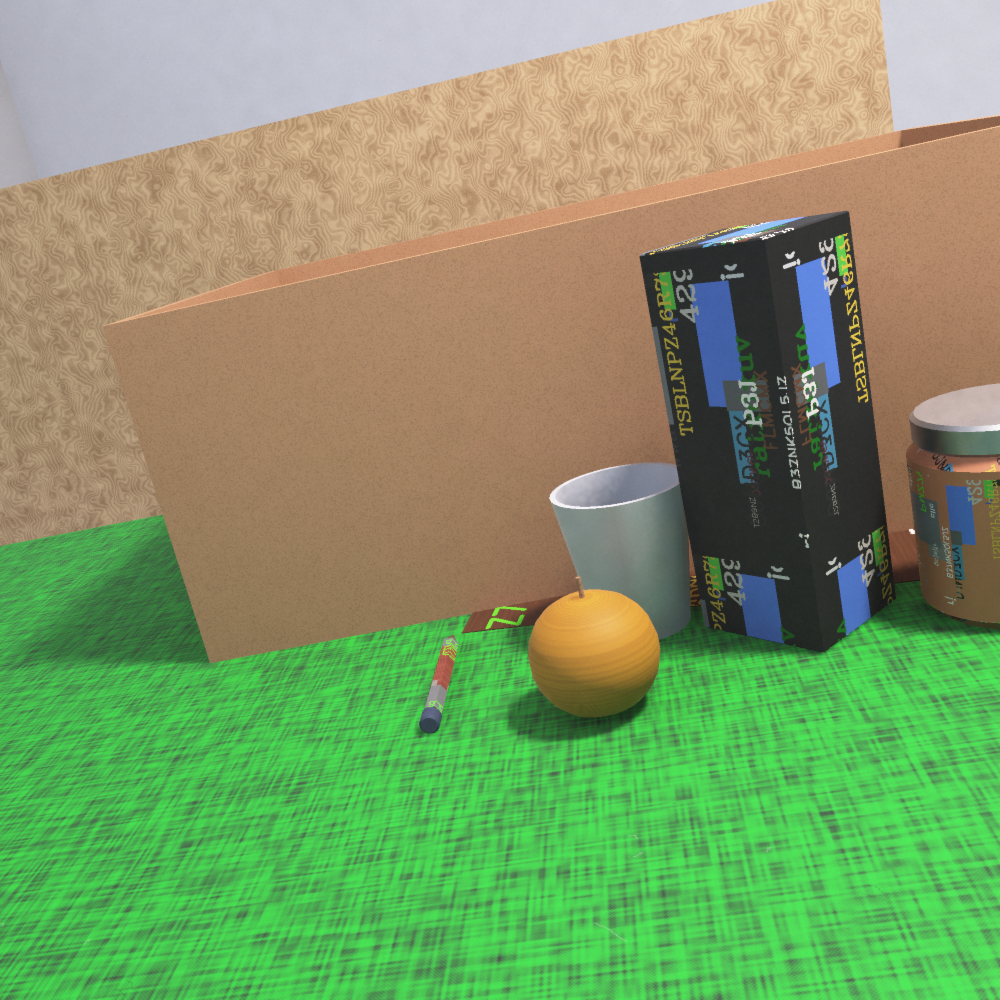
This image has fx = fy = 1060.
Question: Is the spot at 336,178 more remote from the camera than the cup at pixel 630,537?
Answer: yep

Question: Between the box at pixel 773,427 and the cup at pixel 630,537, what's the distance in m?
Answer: 0.10

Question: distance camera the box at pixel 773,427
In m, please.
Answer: 0.49

